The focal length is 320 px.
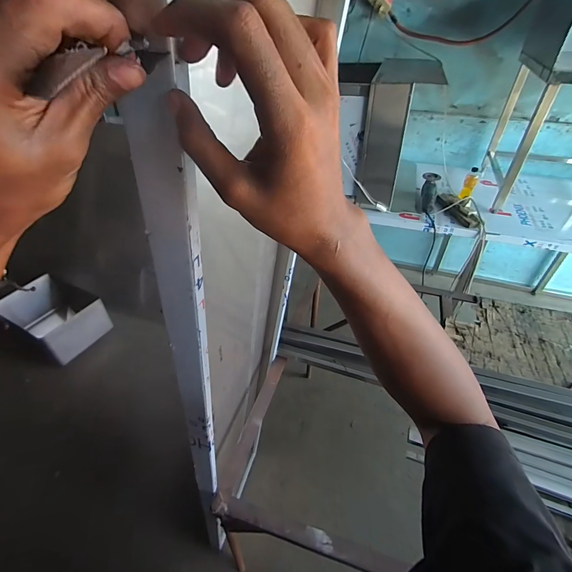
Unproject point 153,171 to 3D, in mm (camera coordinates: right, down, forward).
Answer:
(-89, -77, 217)

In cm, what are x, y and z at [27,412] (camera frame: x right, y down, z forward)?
(-143.6, 70.3, 179.1)

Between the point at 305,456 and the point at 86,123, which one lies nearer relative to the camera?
the point at 86,123

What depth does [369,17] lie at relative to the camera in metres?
1.707

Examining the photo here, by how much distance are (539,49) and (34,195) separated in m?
1.983

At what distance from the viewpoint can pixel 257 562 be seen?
1169 millimetres

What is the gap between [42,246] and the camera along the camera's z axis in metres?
2.200

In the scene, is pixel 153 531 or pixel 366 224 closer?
pixel 366 224

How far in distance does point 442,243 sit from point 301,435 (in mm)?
1584

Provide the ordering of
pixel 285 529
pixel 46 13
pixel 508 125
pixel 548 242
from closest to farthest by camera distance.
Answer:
pixel 46 13
pixel 285 529
pixel 548 242
pixel 508 125

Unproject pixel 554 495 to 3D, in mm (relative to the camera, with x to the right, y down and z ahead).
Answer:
(602, 468, 721)

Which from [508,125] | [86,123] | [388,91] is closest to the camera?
[86,123]

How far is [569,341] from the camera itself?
101.6 cm

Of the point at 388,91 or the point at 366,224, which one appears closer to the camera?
the point at 366,224

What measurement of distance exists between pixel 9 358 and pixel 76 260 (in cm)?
74.0

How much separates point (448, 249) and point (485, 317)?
1220 mm

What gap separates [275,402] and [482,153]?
1853 mm

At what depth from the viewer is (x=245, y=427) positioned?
2.784 ft

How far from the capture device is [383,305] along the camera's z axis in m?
0.243

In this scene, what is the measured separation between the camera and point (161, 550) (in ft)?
4.928

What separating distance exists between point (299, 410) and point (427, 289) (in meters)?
0.935

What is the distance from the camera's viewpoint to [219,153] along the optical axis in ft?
0.570

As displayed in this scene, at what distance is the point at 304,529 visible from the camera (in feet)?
2.264
